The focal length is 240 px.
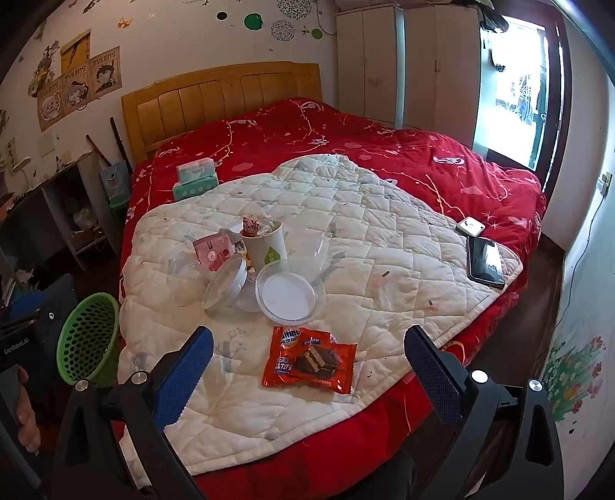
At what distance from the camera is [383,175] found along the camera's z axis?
745 mm

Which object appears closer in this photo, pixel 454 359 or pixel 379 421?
pixel 454 359

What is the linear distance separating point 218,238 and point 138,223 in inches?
15.83

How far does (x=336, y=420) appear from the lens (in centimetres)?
19.3

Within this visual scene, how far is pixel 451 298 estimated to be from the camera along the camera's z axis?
0.288 meters

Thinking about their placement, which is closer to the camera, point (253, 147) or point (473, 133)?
point (253, 147)

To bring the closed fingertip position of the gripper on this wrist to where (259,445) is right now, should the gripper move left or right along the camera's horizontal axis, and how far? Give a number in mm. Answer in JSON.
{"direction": "left", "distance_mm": 45}

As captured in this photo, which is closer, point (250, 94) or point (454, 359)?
point (454, 359)

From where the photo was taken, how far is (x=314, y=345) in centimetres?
24.6

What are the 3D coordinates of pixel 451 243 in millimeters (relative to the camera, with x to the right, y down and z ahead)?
(301, -39, 428)

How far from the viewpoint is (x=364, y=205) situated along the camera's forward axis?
22.06 inches

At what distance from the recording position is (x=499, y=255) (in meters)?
0.371

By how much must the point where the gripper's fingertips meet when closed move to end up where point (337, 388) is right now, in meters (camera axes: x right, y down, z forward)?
(0.030, 0.092, 0.086)

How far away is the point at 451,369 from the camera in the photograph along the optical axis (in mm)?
70

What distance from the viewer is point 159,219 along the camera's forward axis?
54.6cm

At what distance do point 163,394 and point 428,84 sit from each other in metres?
2.131

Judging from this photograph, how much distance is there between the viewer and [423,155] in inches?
37.39

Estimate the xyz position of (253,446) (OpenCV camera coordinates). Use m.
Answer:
(-0.049, 0.170, 0.165)

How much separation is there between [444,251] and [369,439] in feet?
1.180

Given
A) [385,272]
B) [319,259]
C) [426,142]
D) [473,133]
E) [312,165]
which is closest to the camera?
[385,272]

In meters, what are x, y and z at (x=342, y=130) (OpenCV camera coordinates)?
(0.225, -0.830, 1.318)

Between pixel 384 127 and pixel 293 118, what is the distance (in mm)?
663

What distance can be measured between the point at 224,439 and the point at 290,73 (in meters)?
2.365

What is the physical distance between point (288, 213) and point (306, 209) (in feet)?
0.151

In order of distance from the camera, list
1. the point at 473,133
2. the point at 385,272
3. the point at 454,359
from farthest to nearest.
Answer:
the point at 473,133, the point at 385,272, the point at 454,359

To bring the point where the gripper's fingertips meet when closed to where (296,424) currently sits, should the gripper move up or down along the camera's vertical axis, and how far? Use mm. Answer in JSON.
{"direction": "down", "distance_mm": 117}

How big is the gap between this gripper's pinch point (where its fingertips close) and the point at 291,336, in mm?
138
